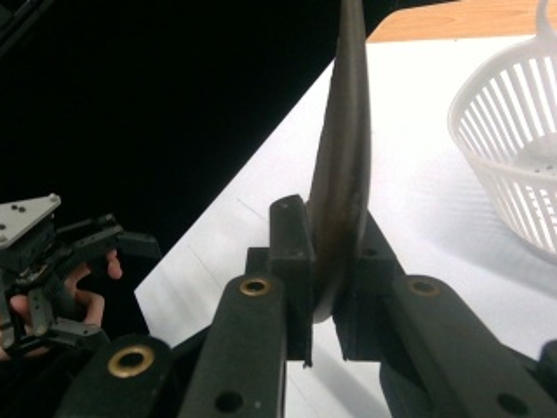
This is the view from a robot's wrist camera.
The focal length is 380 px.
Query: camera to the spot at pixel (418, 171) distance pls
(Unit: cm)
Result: 35.5 centimeters
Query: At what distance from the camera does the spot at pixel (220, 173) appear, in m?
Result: 1.237 meters
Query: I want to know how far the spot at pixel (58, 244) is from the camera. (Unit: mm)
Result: 342 millimeters
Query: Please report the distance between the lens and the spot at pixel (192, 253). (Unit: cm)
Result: 52.8 centimeters
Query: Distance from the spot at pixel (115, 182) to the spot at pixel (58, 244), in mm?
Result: 810 millimeters
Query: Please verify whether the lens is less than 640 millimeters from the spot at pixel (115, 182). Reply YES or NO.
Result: NO
